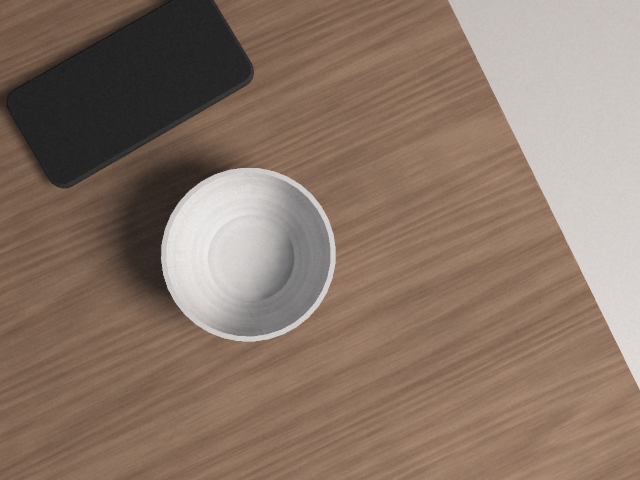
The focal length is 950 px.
[INFO] depth of the bowl at x=248, y=254: 60.4 cm
[INFO] range to pixel x=173, y=232: 57.5 cm
[INFO] 3D dist pixel x=255, y=361 to the bowl at x=248, y=254: 6.8 cm
[INFO] Distance (pixel x=173, y=232, pixel x=63, y=95): 11.9 cm
[INFO] d(pixel x=148, y=385, the phone at x=129, y=89): 18.8 cm
[INFO] pixel x=296, y=237 range from camera: 60.3 cm
[INFO] pixel x=200, y=0 ↔ pixel x=444, y=109 distance: 17.3 cm
[INFO] estimated depth of pixel x=255, y=361: 60.3 cm
